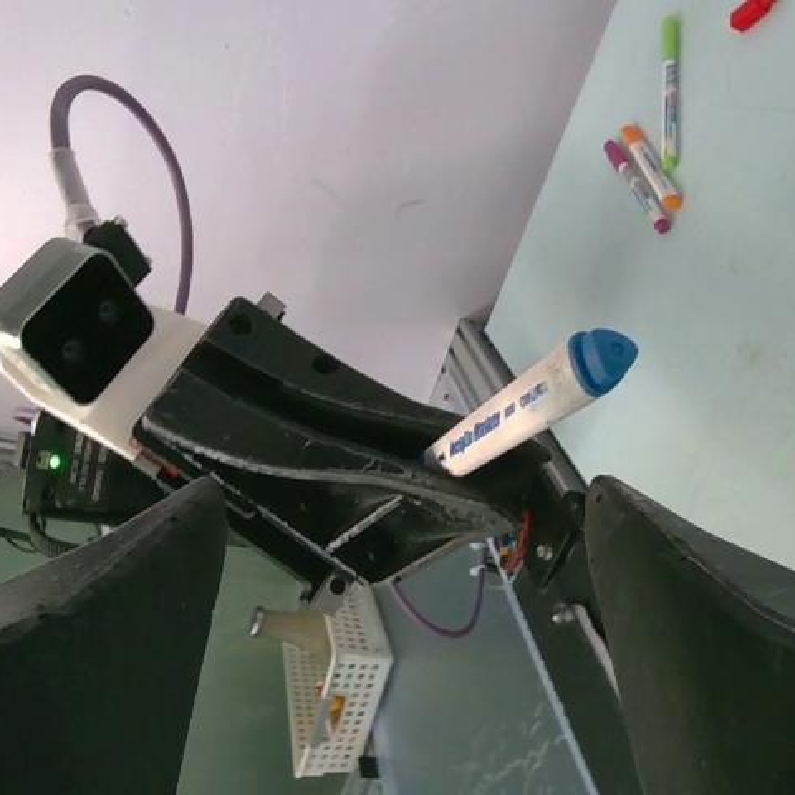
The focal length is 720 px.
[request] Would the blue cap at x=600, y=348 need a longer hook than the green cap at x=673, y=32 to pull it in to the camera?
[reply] No.
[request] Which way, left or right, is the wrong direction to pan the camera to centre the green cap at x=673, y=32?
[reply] Left.
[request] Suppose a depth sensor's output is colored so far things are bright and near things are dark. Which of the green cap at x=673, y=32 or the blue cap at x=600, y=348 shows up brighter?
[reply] The green cap.
